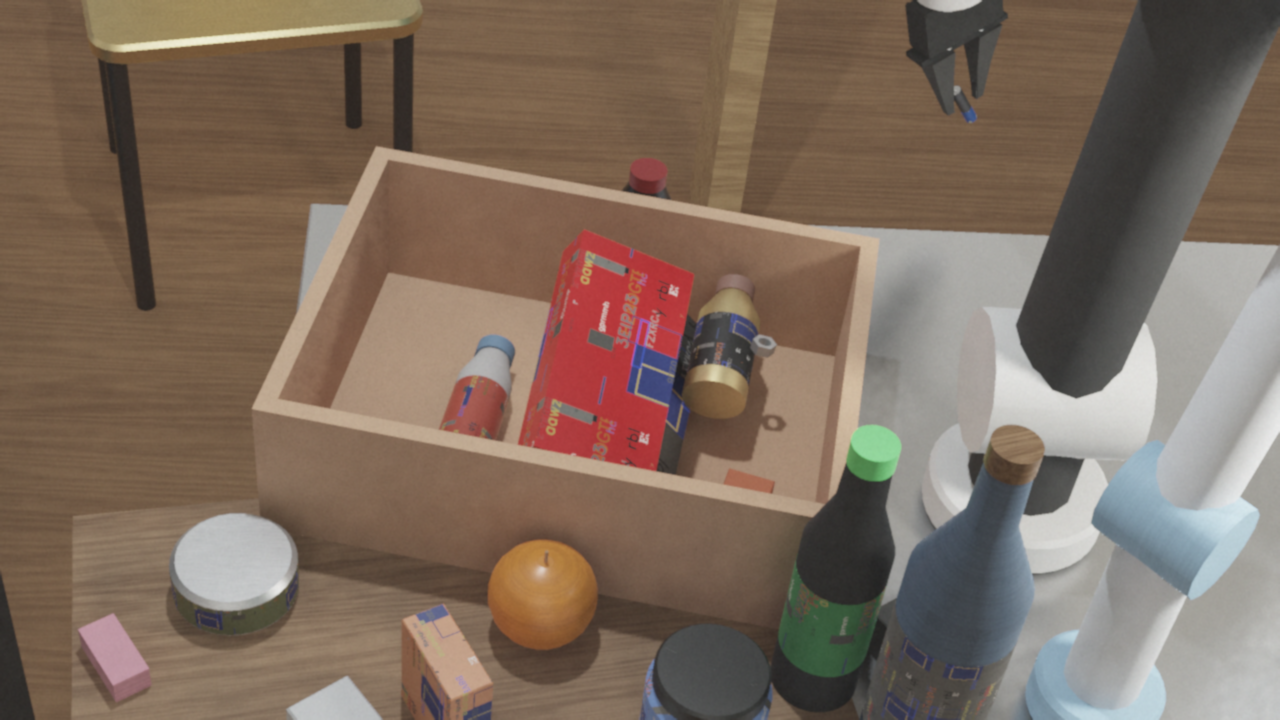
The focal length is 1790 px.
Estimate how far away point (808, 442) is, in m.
1.382
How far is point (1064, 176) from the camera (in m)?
3.071
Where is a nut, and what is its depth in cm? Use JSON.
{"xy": [763, 346], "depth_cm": 134.1}
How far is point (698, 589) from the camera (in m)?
1.237
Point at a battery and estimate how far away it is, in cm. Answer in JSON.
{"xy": [964, 105], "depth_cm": 156.4}
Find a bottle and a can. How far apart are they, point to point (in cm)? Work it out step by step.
Bottle: pixel (839, 581), depth: about 111.0 cm
Can: pixel (234, 574), depth: about 119.6 cm
Offset in the image plane: about 39.4 cm
Depth offset = 119.6 - 111.0 = 8.6 cm
Distance = sqrt(offset in the image plane^2 + depth offset^2) = sqrt(39.4^2 + 8.6^2) = 40.3 cm
